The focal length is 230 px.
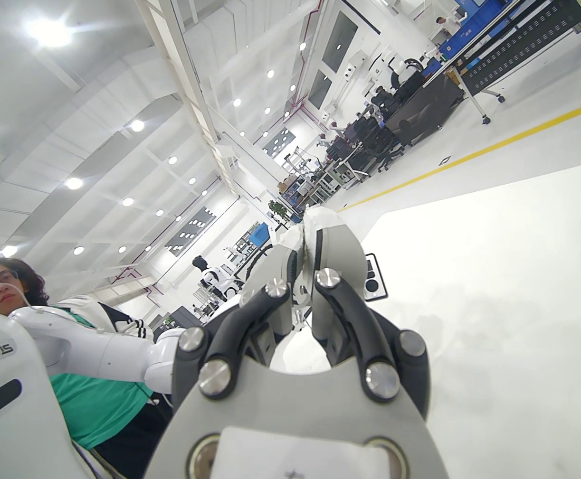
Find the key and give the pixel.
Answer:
[303,291]

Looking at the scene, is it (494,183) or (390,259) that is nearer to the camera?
(390,259)

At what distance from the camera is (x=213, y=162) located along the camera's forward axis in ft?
20.819

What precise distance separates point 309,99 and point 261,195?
11.097 ft

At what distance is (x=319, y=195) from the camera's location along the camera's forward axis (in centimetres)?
690.6

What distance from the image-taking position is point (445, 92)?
353.9cm

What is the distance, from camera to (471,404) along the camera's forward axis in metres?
0.242

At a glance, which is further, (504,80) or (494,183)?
(504,80)

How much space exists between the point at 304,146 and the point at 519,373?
7287 mm

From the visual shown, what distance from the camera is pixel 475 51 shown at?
1.829m

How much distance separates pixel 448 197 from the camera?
1905mm

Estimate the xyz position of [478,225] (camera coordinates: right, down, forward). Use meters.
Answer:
(0.354, -0.026, 0.413)

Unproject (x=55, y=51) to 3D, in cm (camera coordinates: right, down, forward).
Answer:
(-261.4, -206.5, 201.2)

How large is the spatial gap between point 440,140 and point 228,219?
17.683 ft

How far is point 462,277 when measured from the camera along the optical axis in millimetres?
369

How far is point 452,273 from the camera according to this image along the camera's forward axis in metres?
0.395

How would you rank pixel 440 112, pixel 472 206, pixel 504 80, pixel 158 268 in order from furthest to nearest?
pixel 158 268, pixel 440 112, pixel 504 80, pixel 472 206

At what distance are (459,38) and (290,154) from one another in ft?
17.265
